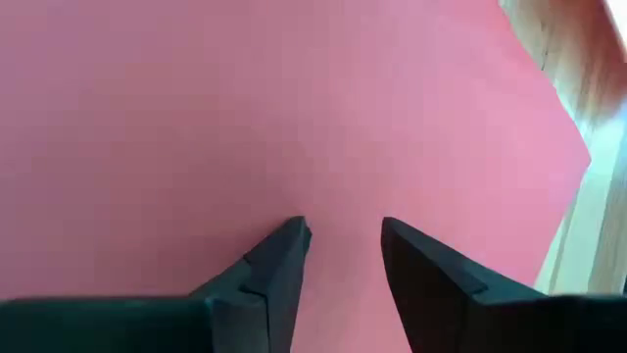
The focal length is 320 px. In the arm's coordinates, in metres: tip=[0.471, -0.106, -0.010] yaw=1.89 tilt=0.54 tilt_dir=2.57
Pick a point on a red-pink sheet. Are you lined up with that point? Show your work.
Red-pink sheet: pixel (208, 118)
Going straight down, the gripper lands at: (336, 231)
Offset right in the picture ≈ -0.045 m
Offset up in the picture ≈ 0.037 m
Picture right, in the arm's axes = (cos(yaw), sin(yaw)) = (cos(1.89), sin(1.89)) = (-0.314, 0.949)
Picture up, in the arm's axes = (-sin(yaw), cos(yaw)) = (-0.949, -0.314)
Move = offset right * picture right + offset up * picture up = -0.045 * (-0.314, 0.949) + 0.037 * (-0.949, -0.314) = (-0.021, -0.054) m
New position = tip + move = (0.471, -0.106) + (-0.021, -0.054) = (0.450, -0.160) m
Distance to move = sqrt((-0.021)^2 + (-0.054)^2) = 0.058 m
Lined up (within 0.02 m)? 0.058 >= 0.02, so no
